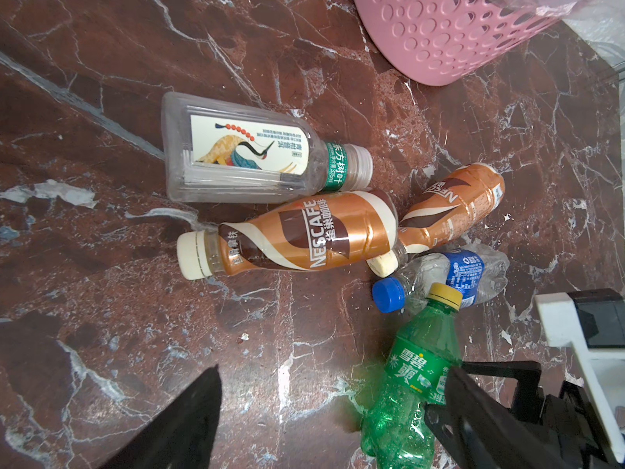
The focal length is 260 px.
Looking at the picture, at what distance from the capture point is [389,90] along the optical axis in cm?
29.8

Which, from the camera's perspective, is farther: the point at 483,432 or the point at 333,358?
the point at 333,358

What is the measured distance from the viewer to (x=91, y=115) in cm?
19.9

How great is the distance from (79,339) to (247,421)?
0.132m

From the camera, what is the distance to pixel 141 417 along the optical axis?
0.196 meters

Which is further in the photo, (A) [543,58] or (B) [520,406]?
(A) [543,58]

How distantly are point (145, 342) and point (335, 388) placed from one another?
16.3cm

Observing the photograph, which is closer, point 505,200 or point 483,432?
point 483,432

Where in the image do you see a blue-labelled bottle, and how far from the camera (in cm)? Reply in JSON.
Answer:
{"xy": [462, 272], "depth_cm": 25.6}

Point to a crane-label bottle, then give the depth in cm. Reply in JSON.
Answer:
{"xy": [242, 154], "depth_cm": 17.1}

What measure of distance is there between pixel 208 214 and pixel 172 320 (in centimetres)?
8.0

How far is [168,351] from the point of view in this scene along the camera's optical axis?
0.205 m

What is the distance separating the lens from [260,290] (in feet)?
0.760

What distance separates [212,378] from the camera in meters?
0.092

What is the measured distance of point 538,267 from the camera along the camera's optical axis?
38.5 centimetres

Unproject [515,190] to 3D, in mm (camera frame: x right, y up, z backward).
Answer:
(310, 62, -376)

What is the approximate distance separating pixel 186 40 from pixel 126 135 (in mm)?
90

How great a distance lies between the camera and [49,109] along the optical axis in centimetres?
19.1

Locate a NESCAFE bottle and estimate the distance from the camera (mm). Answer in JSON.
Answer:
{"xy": [303, 235], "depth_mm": 191}

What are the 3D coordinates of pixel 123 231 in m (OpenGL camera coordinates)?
(-0.135, 0.002, -0.201)
